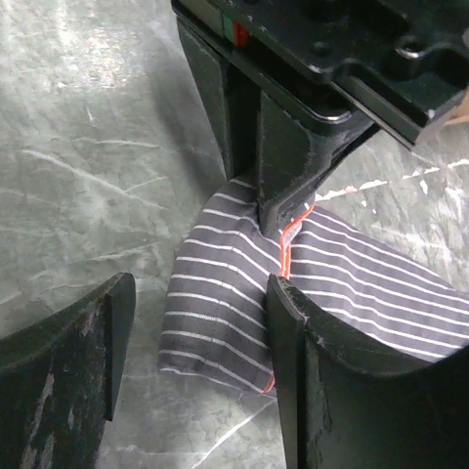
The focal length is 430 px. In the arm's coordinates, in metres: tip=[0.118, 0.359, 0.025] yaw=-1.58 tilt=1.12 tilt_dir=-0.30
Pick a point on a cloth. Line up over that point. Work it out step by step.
Cloth: pixel (368, 285)
Going straight down, the gripper lands at: (192, 286)
Offset right in the picture ~ 0.102 m
Offset up in the picture ~ 0.003 m
Picture right, in the arm's axes = (cos(yaw), sin(yaw)) = (cos(-1.58), sin(-1.58)) = (-0.009, -1.000)
Picture up, in the arm's axes = (-sin(yaw), cos(yaw)) = (1.000, -0.009)
Move = offset right * picture right + offset up * picture up = 0.102 * (-0.009, -1.000) + 0.003 * (1.000, -0.009) = (0.002, -0.102) m
Goal = tip + move = (0.118, 0.359) + (0.002, -0.102) = (0.120, 0.257) m
Distance to move = sqrt(0.002**2 + (-0.102)**2) = 0.102 m
Lined up already (within 0.02 m)? 0.102 >= 0.02, so no
